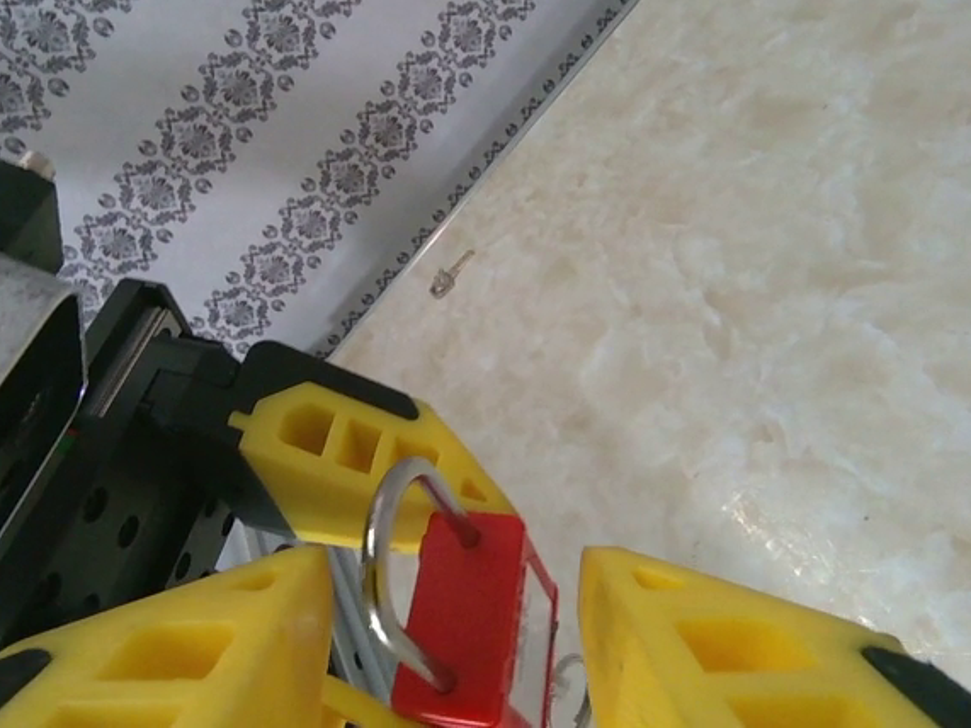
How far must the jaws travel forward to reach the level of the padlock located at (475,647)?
0.016 m ahead.

